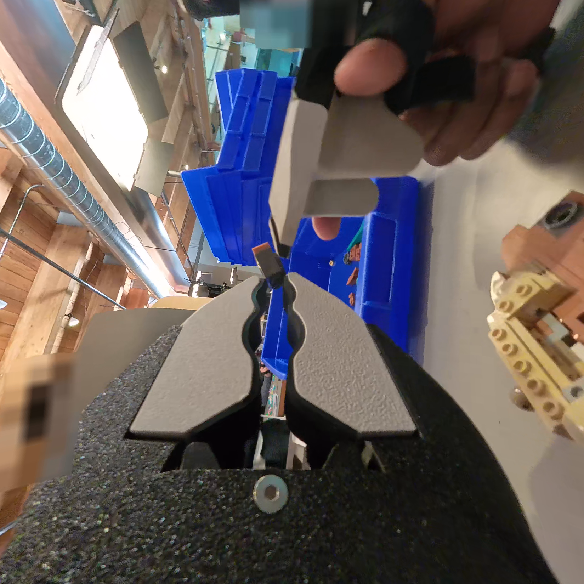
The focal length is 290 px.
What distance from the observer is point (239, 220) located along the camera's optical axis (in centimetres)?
48.7

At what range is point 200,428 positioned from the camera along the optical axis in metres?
0.06

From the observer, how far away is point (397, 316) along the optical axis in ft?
0.80

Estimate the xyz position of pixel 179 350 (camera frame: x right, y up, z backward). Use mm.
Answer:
(-34, -18, -82)

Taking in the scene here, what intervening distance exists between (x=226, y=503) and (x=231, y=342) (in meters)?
0.04

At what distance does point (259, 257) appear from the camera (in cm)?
13.6

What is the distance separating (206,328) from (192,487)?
0.163 ft

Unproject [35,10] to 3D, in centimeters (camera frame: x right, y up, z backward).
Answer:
(-152.3, 165.6, -162.4)

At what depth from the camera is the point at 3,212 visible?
2.59m

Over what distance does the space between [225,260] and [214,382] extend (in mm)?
587

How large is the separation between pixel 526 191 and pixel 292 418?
17.8cm

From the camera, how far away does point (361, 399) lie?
71 millimetres

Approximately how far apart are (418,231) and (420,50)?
169 mm

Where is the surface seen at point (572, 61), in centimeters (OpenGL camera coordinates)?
(13.7, 11.3, -15.4)

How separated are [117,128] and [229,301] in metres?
0.78

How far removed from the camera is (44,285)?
121.28 inches

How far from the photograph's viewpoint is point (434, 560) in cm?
4.3

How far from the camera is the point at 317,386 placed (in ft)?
0.24
